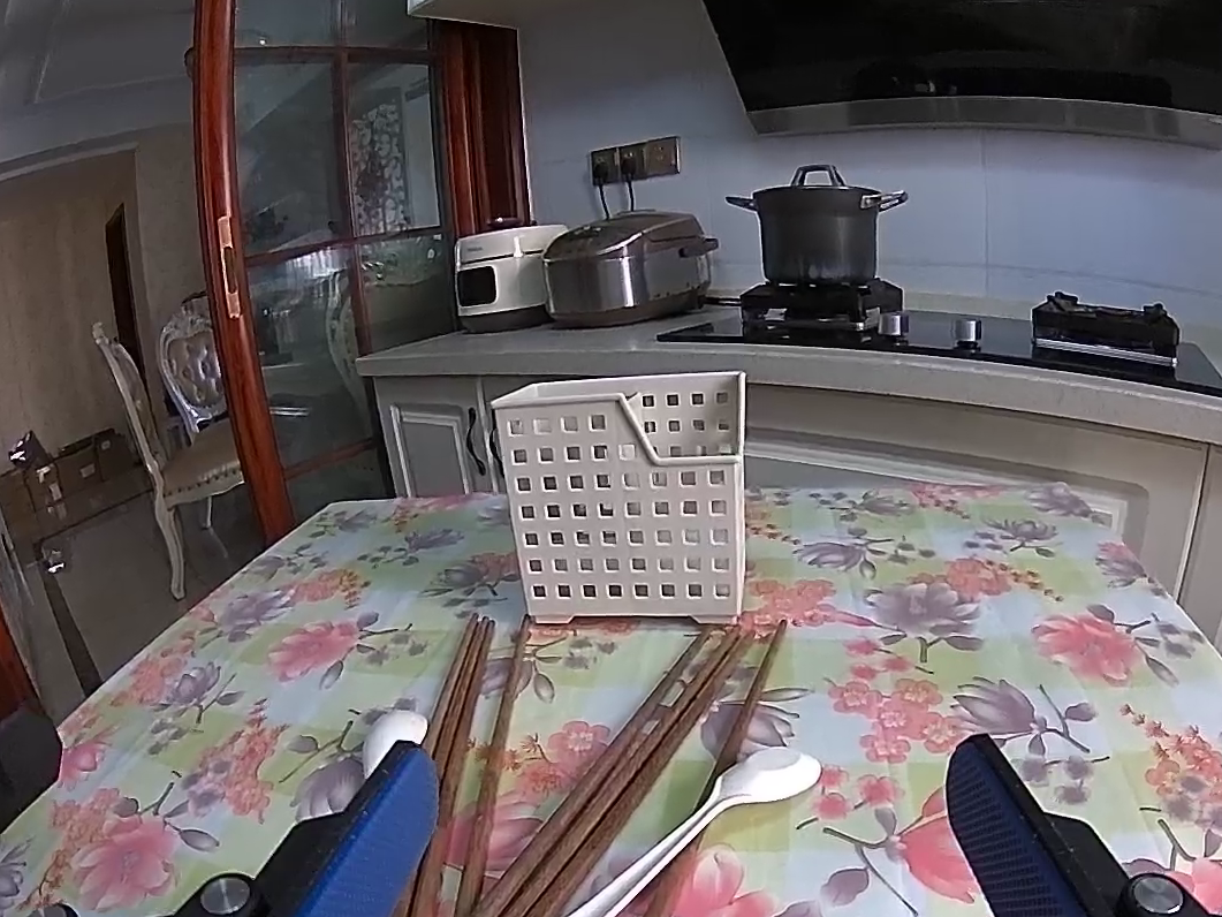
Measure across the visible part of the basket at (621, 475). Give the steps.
Real span ≈ 14.3 cm
Edge pixels: (509, 497), (741, 497)
Span in pixels = 741 - 509 = 232 px
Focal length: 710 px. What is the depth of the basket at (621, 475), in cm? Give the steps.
Depth = focal length · real span / span in pixels = 710 · 14.3 / 232 = 43.8 cm
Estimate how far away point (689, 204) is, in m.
1.461
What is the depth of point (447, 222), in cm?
165.2
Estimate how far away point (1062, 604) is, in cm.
45.2
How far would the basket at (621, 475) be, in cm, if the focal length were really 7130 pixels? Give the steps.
Depth = focal length · real span / span in pixels = 7130 · 14.3 / 232 = 439.5 cm
